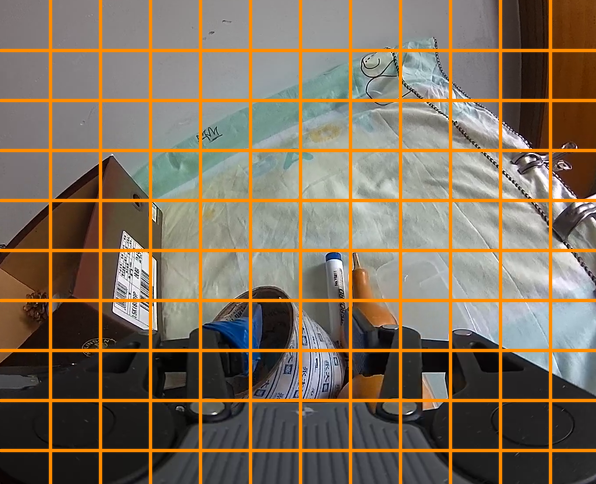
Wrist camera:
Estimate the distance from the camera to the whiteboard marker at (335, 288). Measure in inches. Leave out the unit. 10.1
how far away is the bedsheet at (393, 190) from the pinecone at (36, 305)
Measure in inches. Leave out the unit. 20.1
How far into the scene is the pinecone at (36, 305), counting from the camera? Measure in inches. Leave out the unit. 14.6
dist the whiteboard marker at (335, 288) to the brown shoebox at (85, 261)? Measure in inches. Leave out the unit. 8.3
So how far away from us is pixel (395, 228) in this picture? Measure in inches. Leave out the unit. 10.7
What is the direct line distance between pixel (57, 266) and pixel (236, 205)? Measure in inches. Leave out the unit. 12.9
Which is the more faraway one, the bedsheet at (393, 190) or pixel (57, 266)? pixel (57, 266)
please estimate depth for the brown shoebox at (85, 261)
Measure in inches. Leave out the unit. 9.2
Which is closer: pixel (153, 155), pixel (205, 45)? pixel (205, 45)
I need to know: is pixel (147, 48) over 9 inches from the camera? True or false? True.
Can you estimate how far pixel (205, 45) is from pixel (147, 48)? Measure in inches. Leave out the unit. 2.8
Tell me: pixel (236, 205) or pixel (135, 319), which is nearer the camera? pixel (135, 319)
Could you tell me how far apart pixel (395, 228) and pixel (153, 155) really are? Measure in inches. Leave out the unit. 13.1
